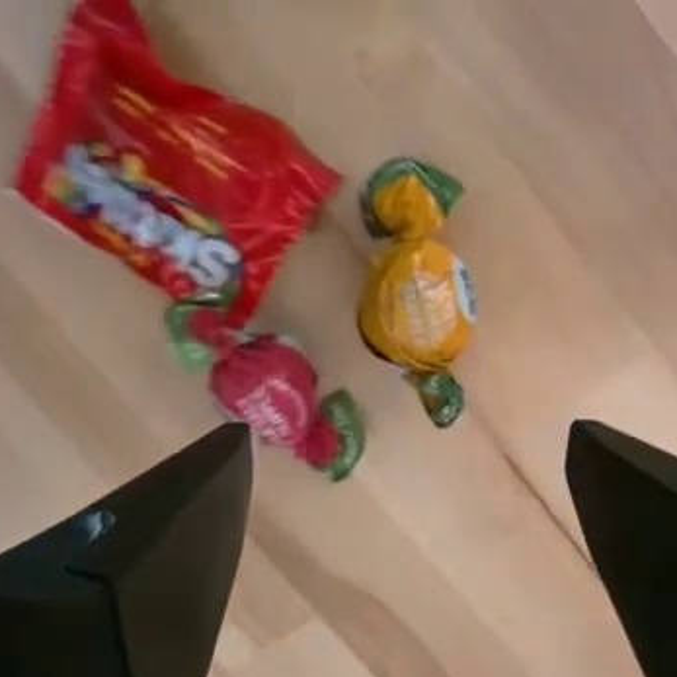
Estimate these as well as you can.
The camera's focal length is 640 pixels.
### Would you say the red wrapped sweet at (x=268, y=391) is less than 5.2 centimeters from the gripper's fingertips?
no

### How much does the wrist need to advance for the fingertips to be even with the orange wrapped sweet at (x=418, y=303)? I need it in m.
0.05 meters

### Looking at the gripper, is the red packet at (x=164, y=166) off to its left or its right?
left

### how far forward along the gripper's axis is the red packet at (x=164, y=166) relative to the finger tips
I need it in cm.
7 centimeters

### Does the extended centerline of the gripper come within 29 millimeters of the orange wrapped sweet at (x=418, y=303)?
yes

